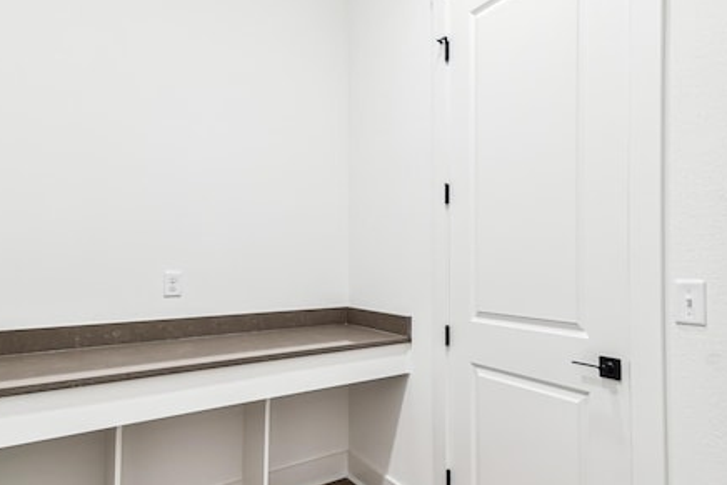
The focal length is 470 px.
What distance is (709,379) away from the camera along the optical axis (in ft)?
3.59

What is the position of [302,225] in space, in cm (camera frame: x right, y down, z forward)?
(-32, -9, 264)

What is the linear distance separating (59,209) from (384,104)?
1.52 metres

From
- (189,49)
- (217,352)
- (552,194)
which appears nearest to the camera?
(552,194)

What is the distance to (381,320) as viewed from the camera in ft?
7.90

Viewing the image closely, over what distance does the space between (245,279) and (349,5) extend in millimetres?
1671

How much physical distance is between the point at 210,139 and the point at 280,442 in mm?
1581

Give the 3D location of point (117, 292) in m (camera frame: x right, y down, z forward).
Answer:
(-1.06, 0.22, 2.13)

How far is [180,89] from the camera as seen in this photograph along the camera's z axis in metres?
2.32

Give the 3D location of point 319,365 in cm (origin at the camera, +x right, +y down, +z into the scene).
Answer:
(-18, 54, 203)

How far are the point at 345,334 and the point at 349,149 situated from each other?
3.54ft

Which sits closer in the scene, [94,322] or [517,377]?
[517,377]

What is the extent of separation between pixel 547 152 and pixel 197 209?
1614 mm

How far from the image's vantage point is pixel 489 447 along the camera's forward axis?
5.72 ft

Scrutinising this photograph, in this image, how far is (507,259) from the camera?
1693 mm

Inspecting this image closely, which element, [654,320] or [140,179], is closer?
[654,320]

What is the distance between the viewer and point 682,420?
114 centimetres

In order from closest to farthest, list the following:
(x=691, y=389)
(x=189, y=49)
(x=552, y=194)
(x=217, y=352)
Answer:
(x=691, y=389), (x=552, y=194), (x=217, y=352), (x=189, y=49)

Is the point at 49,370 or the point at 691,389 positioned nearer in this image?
the point at 691,389

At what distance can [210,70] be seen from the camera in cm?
240

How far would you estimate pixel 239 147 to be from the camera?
2.47m

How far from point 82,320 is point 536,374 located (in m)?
1.83

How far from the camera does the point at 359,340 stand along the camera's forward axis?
2.16 meters
